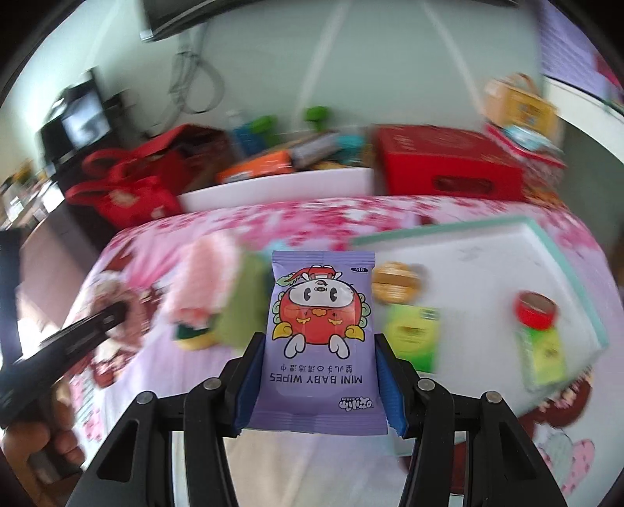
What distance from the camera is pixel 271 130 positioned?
55.8cm

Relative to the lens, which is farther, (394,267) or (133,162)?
(133,162)

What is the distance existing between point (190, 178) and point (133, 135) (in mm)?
484

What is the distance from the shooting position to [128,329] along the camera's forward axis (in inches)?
6.69

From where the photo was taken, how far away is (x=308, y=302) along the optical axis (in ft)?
0.39

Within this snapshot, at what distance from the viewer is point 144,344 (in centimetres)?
24.8

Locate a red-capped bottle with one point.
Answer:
(536,332)

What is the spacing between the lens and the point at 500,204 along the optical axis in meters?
0.32

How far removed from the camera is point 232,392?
0.07 m

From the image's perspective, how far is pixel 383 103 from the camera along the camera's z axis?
1.669 ft

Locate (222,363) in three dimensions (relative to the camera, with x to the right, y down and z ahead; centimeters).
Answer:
(-9.8, 9.2, 22.5)

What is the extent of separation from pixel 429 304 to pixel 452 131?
21.50 inches

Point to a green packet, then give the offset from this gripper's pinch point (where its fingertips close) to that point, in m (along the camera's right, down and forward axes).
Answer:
(411, 335), offset (0.080, 0.015, 0.059)

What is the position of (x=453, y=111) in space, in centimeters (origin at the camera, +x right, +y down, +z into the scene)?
(38.5, -45.9, 47.2)

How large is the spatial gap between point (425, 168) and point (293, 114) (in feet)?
1.34

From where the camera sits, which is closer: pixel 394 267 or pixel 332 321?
pixel 332 321

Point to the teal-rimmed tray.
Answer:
(565, 273)

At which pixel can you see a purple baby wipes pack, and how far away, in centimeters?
(321, 339), 10.6 centimeters

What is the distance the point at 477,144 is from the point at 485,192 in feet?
0.49

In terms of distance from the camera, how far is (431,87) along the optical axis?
43.8 cm

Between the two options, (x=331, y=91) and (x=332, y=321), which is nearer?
(x=332, y=321)
